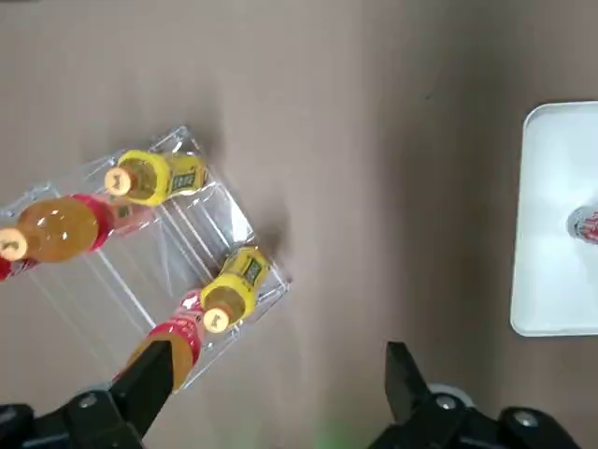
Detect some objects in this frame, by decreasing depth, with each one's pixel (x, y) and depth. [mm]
clear plastic tray: [111, 296], 635 mm
white tray: [555, 286], 597 mm
yellow label bottle: [231, 296], 430 mm
yellow label bottle: [144, 178], 397 mm

